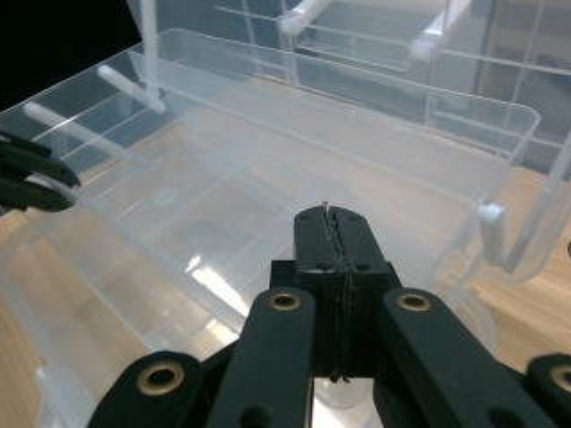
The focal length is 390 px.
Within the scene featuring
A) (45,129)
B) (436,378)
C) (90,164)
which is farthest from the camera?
(90,164)

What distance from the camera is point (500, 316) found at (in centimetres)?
31.4

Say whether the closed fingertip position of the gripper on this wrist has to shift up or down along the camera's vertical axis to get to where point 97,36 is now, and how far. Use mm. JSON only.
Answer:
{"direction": "up", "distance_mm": 333}

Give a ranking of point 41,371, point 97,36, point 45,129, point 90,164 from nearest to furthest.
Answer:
point 41,371 < point 45,129 < point 90,164 < point 97,36

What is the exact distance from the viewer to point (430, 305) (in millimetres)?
71

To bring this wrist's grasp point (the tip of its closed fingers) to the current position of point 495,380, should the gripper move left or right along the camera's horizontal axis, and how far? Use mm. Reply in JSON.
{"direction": "right", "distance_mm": 18}

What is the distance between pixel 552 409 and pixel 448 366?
0.047 ft

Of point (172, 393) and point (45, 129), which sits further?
point (45, 129)

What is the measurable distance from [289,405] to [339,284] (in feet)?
0.117

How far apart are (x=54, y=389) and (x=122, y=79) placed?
21.7 centimetres

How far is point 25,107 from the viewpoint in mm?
260

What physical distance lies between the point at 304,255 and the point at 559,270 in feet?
1.140

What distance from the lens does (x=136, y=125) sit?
31.9 cm

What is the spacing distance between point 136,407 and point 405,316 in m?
0.045

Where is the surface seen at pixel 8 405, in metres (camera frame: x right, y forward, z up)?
(-0.223, 0.315, -0.155)

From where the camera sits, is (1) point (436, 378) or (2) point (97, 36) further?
(2) point (97, 36)

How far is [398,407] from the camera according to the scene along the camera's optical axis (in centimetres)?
6.9

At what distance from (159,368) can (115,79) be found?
0.944 feet

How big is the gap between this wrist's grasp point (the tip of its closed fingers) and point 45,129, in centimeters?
24.7

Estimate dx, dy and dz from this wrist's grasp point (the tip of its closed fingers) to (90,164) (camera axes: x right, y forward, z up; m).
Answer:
(-0.160, 0.185, 0.044)

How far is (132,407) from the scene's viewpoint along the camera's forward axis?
0.052 metres

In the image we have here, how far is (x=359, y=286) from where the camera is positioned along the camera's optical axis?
8.1 centimetres

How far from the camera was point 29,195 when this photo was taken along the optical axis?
0.203 m

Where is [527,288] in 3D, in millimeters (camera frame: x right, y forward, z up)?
(209, 330, -64)

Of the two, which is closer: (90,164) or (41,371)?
(41,371)

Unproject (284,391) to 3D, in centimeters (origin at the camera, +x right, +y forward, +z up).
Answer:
(0.0, 5.2, -2.4)

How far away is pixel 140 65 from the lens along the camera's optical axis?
0.999 ft
